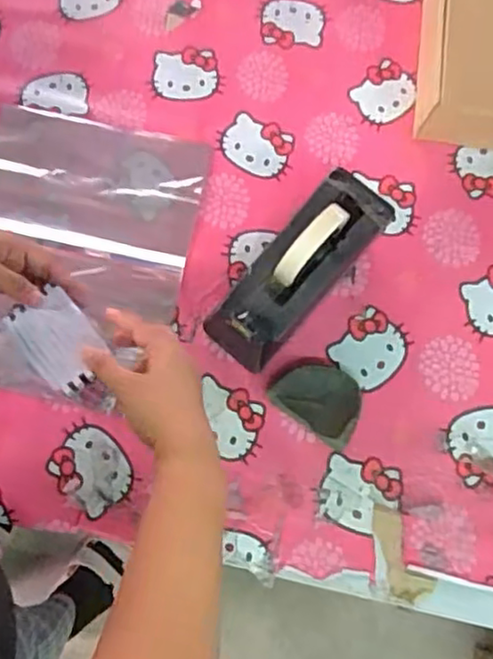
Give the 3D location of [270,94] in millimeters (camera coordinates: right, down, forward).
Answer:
(26, -279, 776)

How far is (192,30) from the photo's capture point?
0.787 m

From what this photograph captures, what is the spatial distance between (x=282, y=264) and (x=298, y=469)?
0.207m

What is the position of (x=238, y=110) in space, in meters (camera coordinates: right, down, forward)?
(-0.011, -0.258, 0.768)

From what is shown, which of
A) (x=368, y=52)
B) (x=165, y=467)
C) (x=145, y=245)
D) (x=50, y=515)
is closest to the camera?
(x=165, y=467)

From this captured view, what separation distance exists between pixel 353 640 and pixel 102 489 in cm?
76.9

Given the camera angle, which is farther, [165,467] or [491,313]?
[491,313]

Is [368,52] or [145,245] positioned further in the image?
[368,52]

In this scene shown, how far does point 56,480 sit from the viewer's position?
25.47 inches

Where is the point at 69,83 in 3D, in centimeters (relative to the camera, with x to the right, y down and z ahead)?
(-21.1, -29.3, 75.4)

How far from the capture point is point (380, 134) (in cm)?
78.7

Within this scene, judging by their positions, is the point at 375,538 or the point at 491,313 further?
the point at 491,313

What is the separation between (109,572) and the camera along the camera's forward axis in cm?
122.3

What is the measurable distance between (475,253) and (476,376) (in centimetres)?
13.8

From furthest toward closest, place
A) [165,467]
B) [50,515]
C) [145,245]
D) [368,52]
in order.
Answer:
[368,52]
[145,245]
[50,515]
[165,467]

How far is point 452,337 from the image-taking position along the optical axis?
2.408 feet

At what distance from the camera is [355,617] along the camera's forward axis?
124.2cm

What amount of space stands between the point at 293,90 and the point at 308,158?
0.279ft

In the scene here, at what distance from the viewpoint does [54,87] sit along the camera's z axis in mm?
751

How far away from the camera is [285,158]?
0.767 metres

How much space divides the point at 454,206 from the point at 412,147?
84 millimetres

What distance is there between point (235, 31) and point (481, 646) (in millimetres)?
1203

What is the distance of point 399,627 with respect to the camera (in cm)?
123.5
